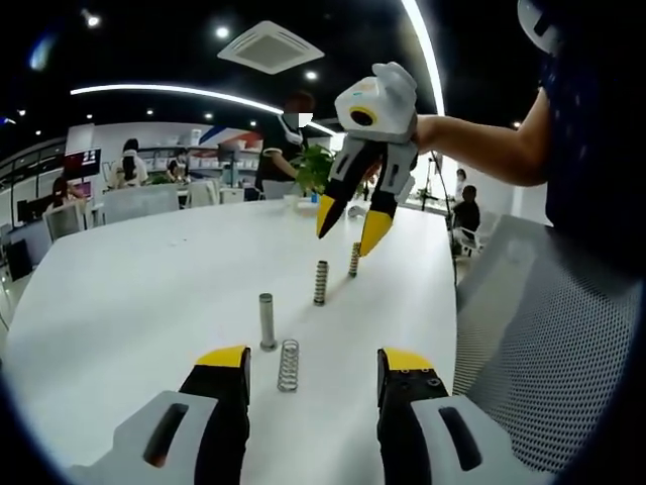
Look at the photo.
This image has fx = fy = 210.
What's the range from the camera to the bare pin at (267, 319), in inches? 6.8 in.
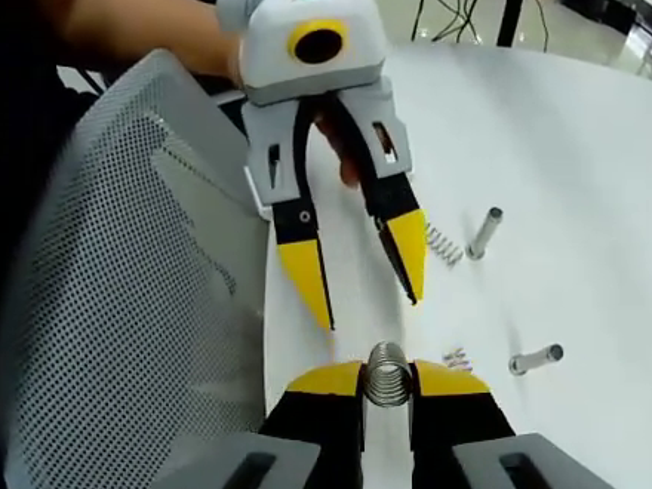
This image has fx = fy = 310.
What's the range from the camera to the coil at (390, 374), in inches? 4.5 in.
